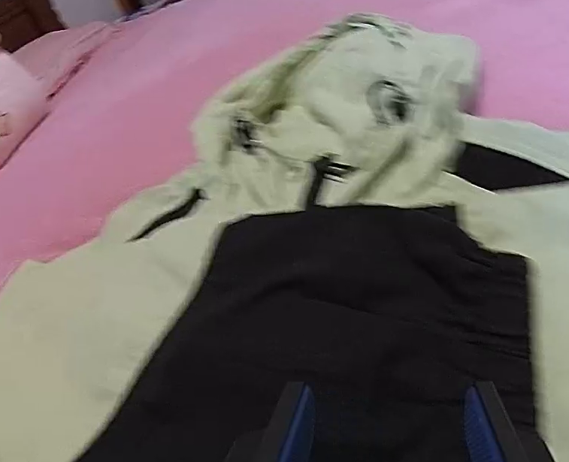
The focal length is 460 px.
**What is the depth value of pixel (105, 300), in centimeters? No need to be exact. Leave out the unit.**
31

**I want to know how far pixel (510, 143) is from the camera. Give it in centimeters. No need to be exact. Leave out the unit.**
26

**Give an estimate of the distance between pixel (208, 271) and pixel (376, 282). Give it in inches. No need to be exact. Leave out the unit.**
4

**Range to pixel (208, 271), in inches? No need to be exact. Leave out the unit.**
10

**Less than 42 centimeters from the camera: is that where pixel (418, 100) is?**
Yes

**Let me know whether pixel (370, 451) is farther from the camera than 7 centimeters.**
Yes

